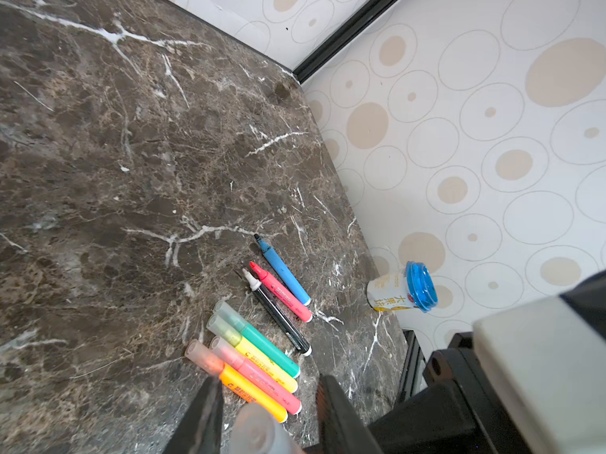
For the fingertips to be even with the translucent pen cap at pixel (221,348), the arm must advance 11.8 centimeters.
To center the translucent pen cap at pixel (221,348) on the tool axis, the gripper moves 4.5 centimeters to the left and 11.2 centimeters down.
